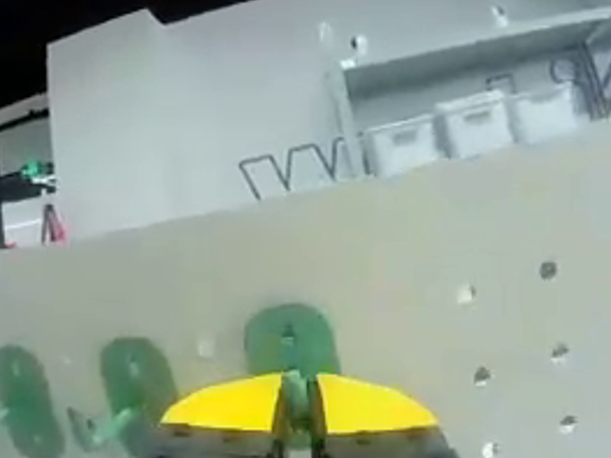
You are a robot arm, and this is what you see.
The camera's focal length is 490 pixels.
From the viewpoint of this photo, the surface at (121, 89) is 2.68 m away.
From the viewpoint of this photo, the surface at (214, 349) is 0.14 m away.
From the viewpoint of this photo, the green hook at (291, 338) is 0.14 m away.
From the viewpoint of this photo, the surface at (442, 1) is 2.60 m away.
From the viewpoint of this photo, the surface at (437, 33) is 2.61 m away.
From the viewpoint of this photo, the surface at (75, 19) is 2.60 m away.
